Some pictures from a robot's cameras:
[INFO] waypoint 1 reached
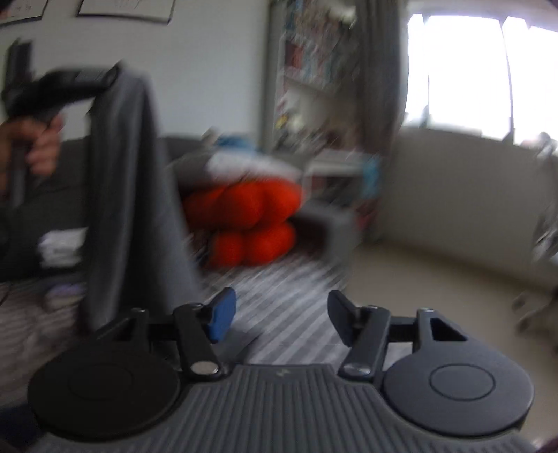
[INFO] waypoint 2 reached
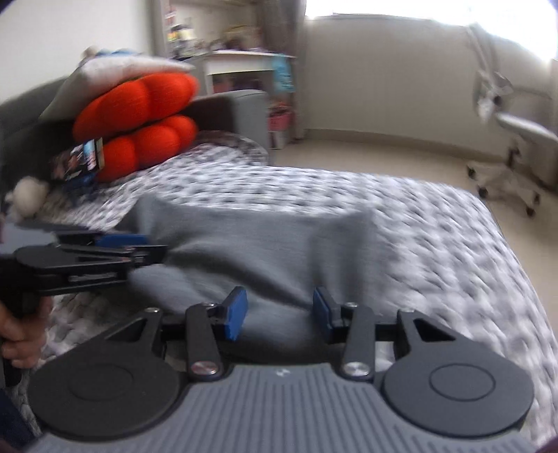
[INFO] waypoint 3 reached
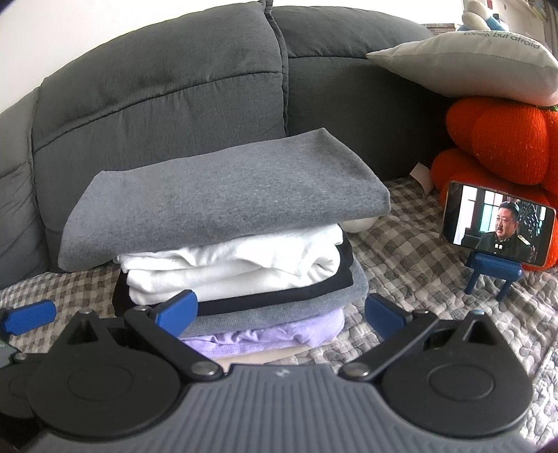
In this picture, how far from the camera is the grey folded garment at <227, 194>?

18.4 cm.

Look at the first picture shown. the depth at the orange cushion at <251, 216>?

76.0 cm.

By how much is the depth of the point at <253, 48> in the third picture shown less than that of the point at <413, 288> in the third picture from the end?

114.0 cm.

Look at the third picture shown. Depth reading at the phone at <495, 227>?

21.3 cm.

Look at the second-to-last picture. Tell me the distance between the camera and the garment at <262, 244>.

20.3 cm.

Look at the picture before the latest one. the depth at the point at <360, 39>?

152.9 cm.

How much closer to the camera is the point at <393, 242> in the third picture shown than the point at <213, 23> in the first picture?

77.1 cm.

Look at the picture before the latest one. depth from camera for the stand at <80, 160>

43.7 cm.

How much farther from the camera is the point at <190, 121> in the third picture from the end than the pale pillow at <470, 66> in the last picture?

101.0 cm.

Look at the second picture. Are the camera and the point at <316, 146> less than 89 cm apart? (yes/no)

No.

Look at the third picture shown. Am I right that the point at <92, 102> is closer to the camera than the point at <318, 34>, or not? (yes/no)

Yes.

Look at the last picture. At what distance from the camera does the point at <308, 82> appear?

42.1 cm.

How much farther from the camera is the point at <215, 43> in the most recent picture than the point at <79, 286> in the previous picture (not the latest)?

23.2 cm.

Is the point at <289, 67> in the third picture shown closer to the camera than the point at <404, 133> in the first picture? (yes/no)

Yes.

